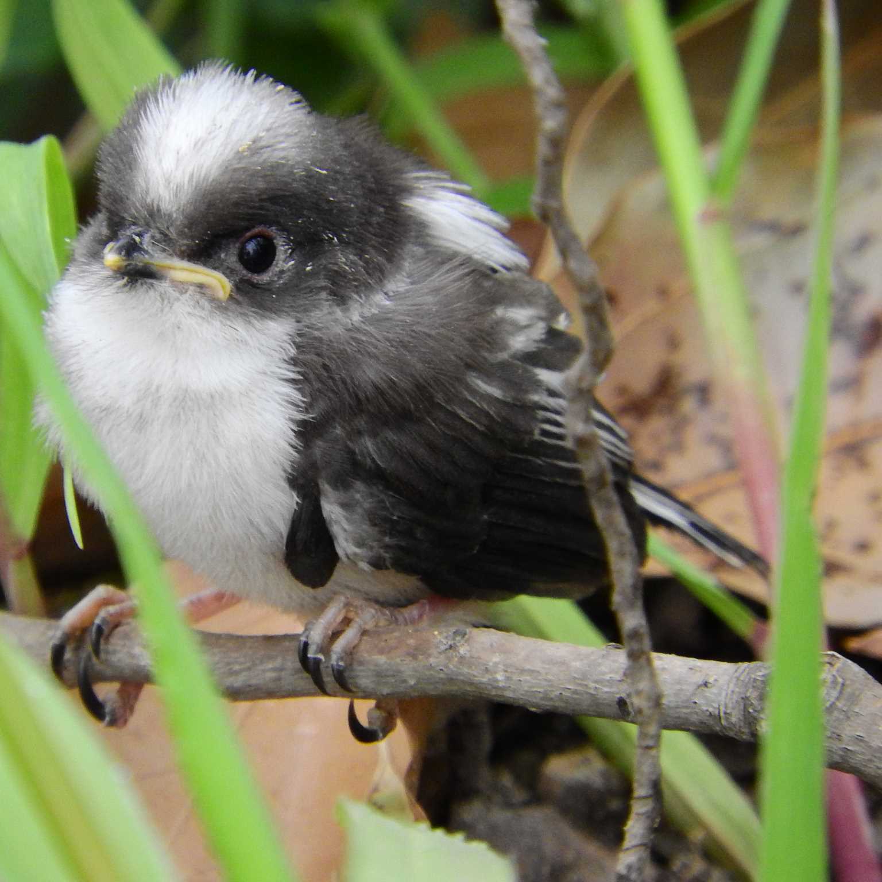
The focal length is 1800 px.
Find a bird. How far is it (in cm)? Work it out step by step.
Position in the image: (328, 374)
Edge pixels: (99, 151), (569, 598)
Span in the image = sqrt((569 - 99)^2 + (598 - 151)^2) = 649 px
Actual span: about 4.8 cm
Depth = focal length * actual span / span in the image = 1800 * 4.8 / 649 = 13.3 cm
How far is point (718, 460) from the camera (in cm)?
17.5
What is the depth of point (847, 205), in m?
0.18
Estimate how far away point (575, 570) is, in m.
0.14
